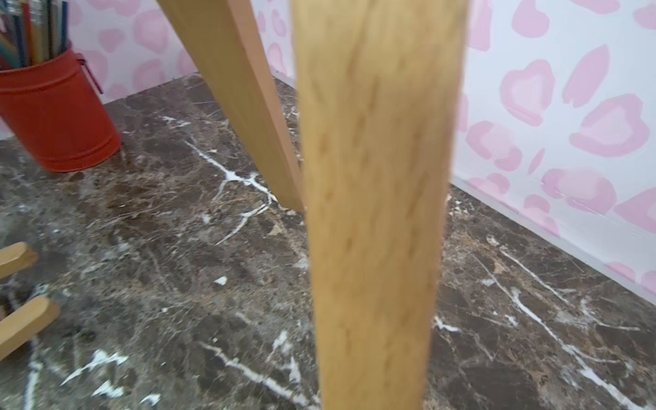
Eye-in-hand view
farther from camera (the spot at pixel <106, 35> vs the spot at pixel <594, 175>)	the spot at pixel <106, 35>
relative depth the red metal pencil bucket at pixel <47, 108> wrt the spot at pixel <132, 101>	-15.2 cm
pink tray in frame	NO
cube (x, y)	no cube visible
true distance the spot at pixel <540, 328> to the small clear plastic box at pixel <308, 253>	not in view
